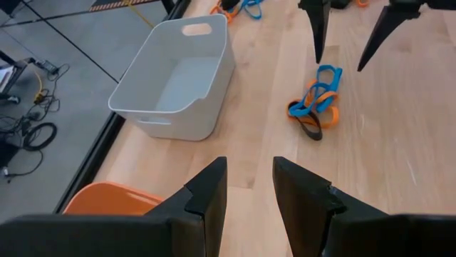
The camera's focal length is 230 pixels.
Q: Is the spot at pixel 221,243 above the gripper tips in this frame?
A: no
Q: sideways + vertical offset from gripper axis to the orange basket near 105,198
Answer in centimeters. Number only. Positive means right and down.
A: (-15.4, 10.7)
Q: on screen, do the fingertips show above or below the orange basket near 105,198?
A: above
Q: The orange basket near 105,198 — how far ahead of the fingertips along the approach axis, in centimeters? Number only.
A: 12.3
